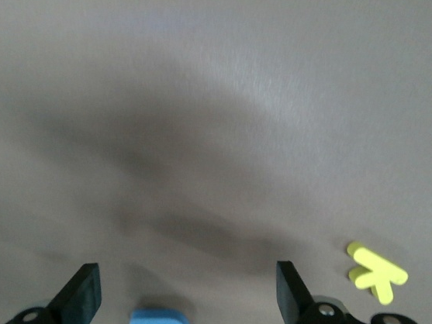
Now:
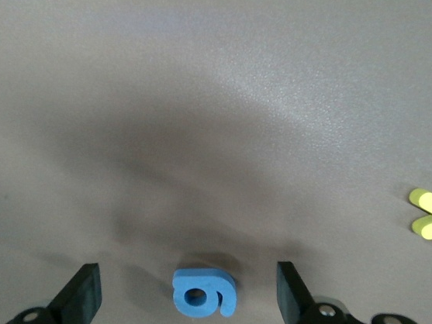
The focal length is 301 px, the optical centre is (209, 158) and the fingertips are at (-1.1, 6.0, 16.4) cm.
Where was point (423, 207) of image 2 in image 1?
[358, 260]
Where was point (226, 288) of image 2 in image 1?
out of view
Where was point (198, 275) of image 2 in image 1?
[154, 317]
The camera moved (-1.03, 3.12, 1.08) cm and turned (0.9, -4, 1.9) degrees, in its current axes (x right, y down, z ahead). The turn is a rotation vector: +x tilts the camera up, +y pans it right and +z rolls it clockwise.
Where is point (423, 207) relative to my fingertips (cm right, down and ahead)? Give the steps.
Same point in image 1: (358, 260)
Lens distortion: small
Without the rotation = (358, 260) rotated by (-0.9, 4, -1.9) degrees = (390, 264)
Parallax in y = 264 − 207 = 57 px
Pixels from centre = 264 − 158 = 106 px
Depth = (focal length × move down − pixels from centre × move ahead) ÷ parallax = (301 × 3.12 − 106 × 1.08) ÷ 57 = (939.12 − 114.48) ÷ 57 = 824.64 ÷ 57 = 14.5 cm
Right of the camera ≈ 10.5 cm
Down from the camera ≈ 2.4 cm
From the fingertips = (right, down, depth) − fingertips = (10.5, 2.4, 14.5) − (-1.1, 6.0, 16.4) = (11.6, -3.6, -1.9) cm
Is that point where the fingertips would close? no
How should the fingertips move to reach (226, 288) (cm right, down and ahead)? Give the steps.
Same point in image 1: out of view, so can't triangulate
Depth by eye ≈ 15.4 cm
Right of the camera = (x − centre x) × depth ÷ focal length = (226 − 209) × 15.4 ÷ 301 = 0.9 cm
Down from the camera = (y − centre y) × depth ÷ focal length = (288 − 158) × 15.4 ÷ 301 = 6.7 cm
From the fingertips = (right, down, depth) − fingertips = (0.9, 6.7, 15.4) − (-1.1, 6.0, 16.4) = (2.0, 0.7, -1.0) cm
Is that point where the fingertips would close? yes
